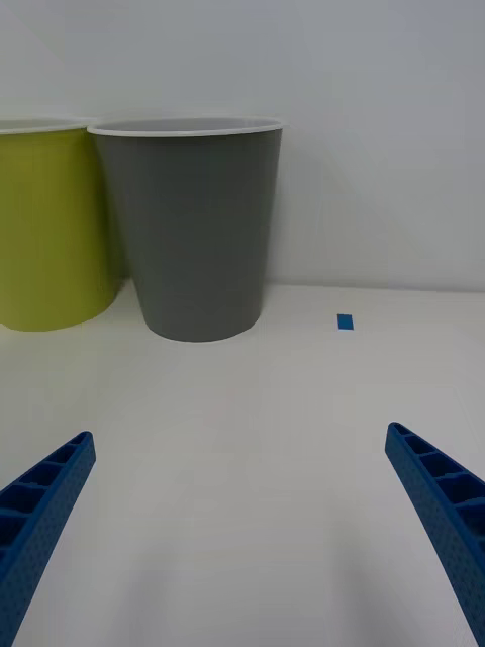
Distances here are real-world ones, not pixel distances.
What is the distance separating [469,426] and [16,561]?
0.344 meters

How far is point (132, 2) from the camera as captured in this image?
0.470m

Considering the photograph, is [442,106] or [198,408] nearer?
[198,408]

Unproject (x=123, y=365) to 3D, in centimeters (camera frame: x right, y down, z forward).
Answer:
(-13.3, 4.5, 46.0)

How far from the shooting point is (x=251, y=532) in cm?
27.3

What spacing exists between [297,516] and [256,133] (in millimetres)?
318

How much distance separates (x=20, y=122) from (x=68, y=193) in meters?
0.191

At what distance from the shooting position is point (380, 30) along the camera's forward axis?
0.424 metres

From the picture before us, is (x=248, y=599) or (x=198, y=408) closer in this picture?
(x=248, y=599)

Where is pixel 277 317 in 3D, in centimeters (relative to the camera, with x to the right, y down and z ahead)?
(5.2, -1.2, 53.0)

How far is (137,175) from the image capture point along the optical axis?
15.28 inches

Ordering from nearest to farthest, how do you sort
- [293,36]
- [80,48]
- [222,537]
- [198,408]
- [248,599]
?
1. [248,599]
2. [222,537]
3. [198,408]
4. [293,36]
5. [80,48]

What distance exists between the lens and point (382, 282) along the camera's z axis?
58.0cm

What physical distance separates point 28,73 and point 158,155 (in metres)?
0.332

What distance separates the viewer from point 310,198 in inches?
21.32

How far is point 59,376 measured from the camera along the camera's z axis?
45.4 cm

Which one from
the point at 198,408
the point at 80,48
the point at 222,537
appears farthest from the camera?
the point at 80,48

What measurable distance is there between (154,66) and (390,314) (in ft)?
1.436

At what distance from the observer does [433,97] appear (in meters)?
0.444

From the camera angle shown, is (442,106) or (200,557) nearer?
(200,557)

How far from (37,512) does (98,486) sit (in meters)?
0.222

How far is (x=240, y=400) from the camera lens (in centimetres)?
39.2

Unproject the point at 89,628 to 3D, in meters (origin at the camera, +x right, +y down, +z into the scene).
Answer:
(-0.091, 0.184, 0.239)
